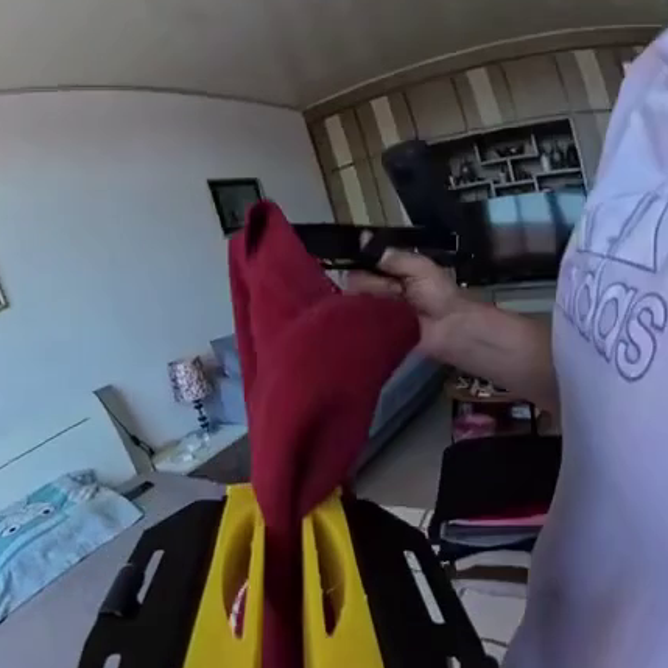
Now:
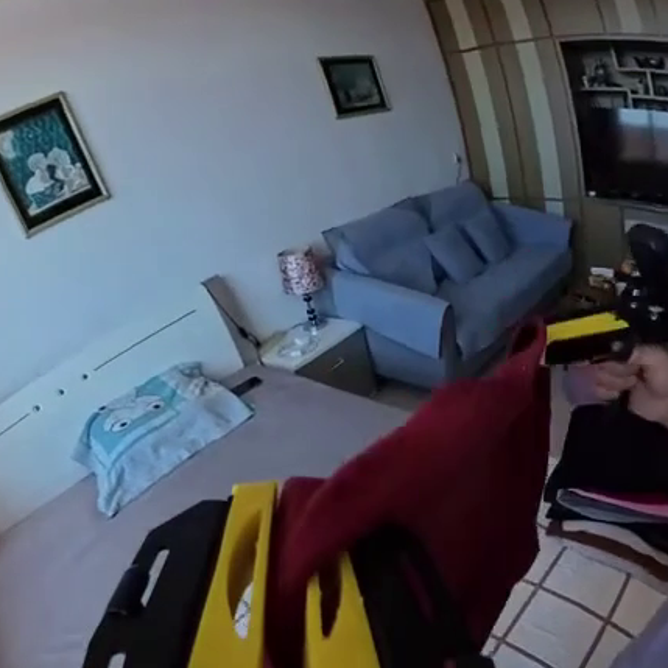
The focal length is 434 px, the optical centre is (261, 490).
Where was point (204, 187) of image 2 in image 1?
[97, 300]
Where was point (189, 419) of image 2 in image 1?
[78, 523]
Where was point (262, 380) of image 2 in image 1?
[154, 484]
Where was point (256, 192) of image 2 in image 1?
[146, 305]
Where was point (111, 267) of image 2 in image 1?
[6, 374]
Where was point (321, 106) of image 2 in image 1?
[209, 226]
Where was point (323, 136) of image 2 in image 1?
[210, 254]
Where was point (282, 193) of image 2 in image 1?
[171, 307]
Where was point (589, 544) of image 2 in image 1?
[484, 577]
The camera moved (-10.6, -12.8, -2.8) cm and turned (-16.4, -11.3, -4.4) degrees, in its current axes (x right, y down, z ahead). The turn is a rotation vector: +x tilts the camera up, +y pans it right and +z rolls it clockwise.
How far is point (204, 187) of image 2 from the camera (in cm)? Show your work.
In image 1: (97, 300)
Lens distortion: too large to triangulate
Estimated depth ≈ 214.0 cm
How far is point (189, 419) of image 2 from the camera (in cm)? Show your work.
In image 1: (78, 523)
Lens distortion: too large to triangulate
Estimated depth ≈ 204.3 cm
